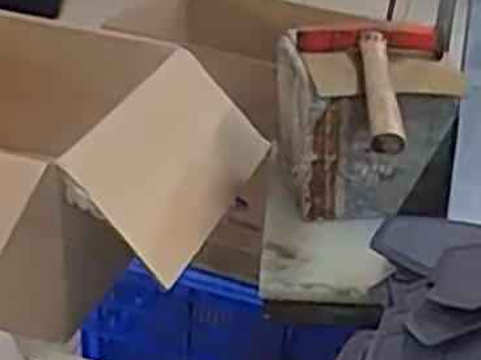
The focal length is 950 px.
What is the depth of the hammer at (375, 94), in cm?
86.9
